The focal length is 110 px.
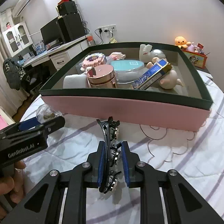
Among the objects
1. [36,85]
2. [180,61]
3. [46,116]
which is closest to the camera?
[46,116]

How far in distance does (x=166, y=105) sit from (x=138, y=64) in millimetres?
119

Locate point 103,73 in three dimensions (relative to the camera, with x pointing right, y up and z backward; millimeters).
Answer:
(-13, 57, -151)

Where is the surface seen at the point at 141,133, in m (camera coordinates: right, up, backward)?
(0.040, -0.028, -0.137)

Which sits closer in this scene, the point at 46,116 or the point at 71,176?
the point at 71,176

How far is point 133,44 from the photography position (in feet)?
0.840

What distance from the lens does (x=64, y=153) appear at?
0.443 ft

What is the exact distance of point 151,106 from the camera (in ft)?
0.374

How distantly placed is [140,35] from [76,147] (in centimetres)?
131.9

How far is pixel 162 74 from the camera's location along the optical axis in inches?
5.88

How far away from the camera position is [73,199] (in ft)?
0.130

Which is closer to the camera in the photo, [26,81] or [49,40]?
[49,40]

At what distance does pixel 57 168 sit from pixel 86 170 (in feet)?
0.285

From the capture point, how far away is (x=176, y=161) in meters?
0.100

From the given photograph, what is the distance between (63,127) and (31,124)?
76 mm

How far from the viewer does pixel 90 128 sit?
158 mm

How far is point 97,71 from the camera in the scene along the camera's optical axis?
159 mm

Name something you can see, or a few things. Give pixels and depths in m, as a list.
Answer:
- teal case (126, 66): 0.188 m
- pink box (123, 108): 0.133 m
- black jewelled hair clip (110, 146): 0.111 m
- rose-gold tin (101, 76): 0.148 m
- blue carton (150, 76): 0.153 m
